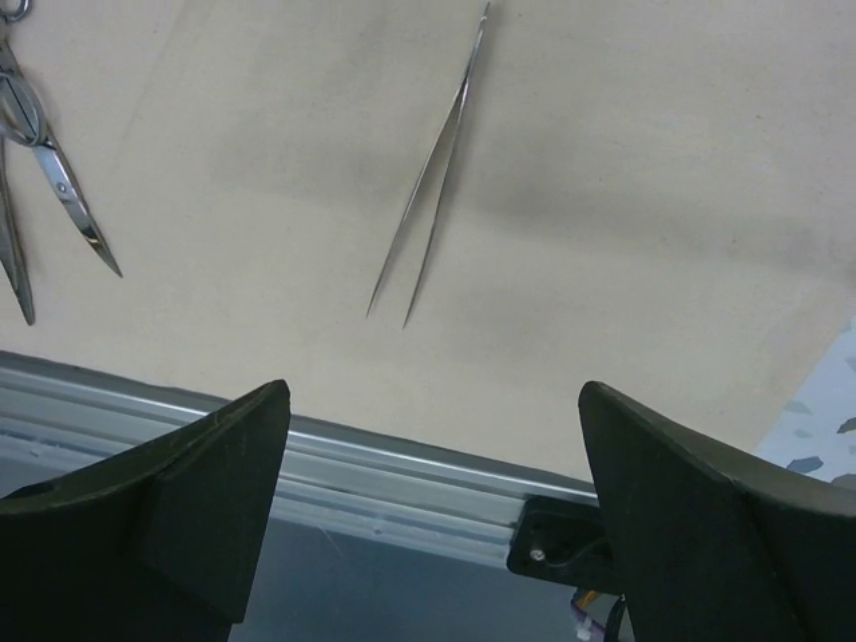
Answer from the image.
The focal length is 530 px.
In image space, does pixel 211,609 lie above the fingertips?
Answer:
no
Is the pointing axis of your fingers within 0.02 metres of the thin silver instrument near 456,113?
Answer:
no
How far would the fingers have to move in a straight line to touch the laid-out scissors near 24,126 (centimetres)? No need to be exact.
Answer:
21
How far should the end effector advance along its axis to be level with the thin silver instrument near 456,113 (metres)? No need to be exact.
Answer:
0.10
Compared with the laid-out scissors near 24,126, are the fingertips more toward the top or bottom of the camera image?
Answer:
bottom
